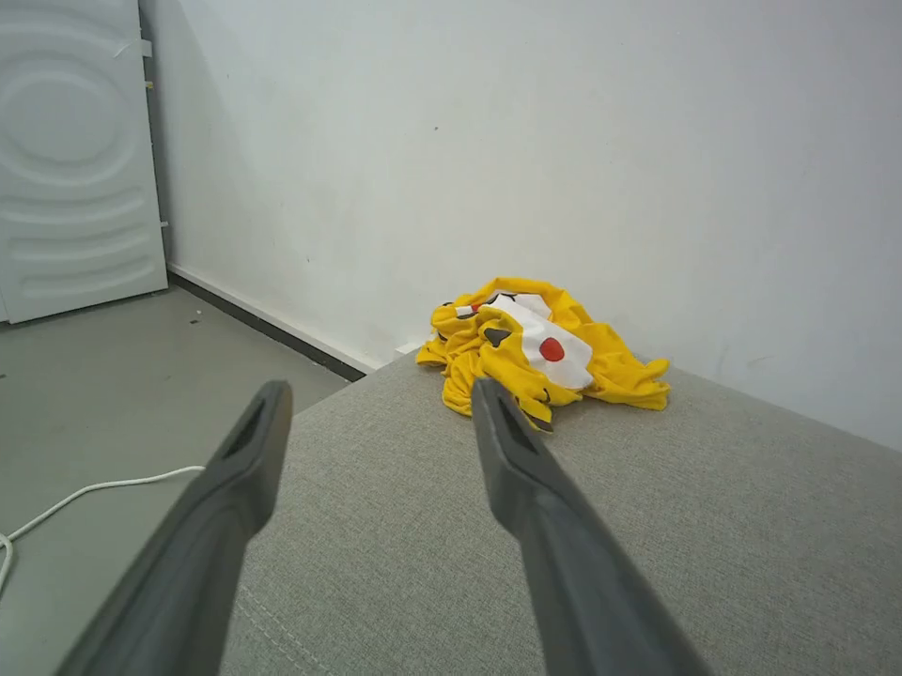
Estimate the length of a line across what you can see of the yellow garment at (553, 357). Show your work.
Real span ≈ 20.7 cm
Edge pixels: (435, 334), (656, 378)
Apparent span = √((656 - 435)² + (378 - 334)²) = 225 px
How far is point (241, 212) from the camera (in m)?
1.21
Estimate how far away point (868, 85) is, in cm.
45.8
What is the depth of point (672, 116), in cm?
58.0
